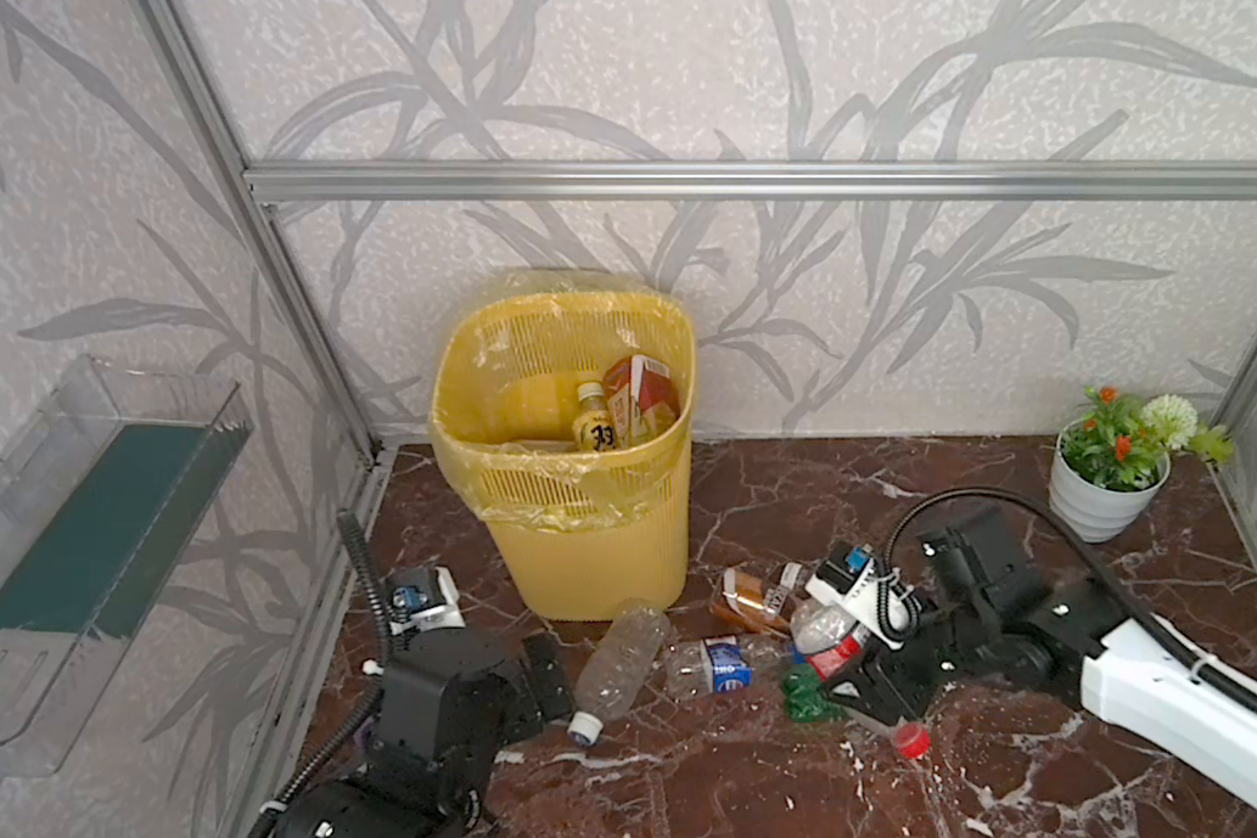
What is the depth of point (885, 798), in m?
0.92
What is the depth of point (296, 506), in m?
1.11
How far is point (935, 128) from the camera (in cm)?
94.2
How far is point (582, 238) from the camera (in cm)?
103.6
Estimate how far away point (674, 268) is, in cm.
107.3
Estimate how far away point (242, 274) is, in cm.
99.2
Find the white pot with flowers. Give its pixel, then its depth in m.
(1109, 464), 1.052 m
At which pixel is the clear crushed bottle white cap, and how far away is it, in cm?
(622, 667), 95.1 cm
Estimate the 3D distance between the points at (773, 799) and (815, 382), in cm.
55.7
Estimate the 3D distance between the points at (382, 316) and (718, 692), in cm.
62.6
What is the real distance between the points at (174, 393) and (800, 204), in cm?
67.7
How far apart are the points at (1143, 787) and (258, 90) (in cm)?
113.7
